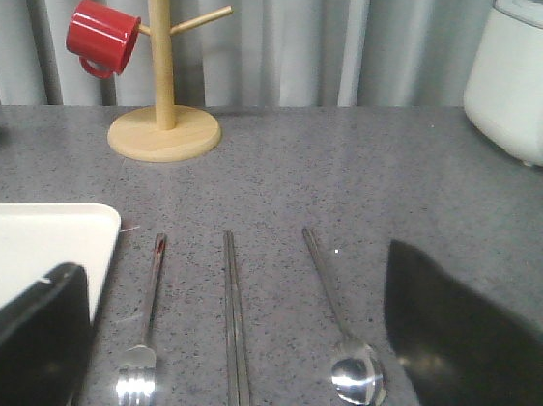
Which way and how far, horizontally and vertically, to line the fingers up with the spoon at pixel column 357, row 372? Roughly is fine. Don't use digits.

Eight centimetres right; eighteen centimetres down.

How far into the scene is the fork handle at pixel column 161, row 239, counting from the camera? Roughly is fine. Don't use digits.

Forty-five centimetres.

How far is the fork handle at pixel column 161, row 239 laterally from where the fingertips are? Roughly is fine. Don't use digits.

Seven centimetres left.

Depth to the spoon at pixel column 357, row 372, please. Roughly is fine. Don't use digits.

Thirty-three centimetres.

